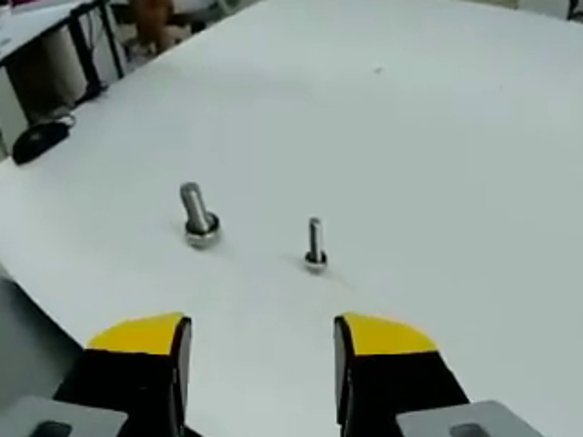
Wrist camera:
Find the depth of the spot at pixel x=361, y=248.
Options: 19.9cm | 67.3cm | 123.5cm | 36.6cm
36.6cm
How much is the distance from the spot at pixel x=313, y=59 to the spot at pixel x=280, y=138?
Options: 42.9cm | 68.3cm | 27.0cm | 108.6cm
27.0cm
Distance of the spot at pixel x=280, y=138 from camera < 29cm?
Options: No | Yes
No
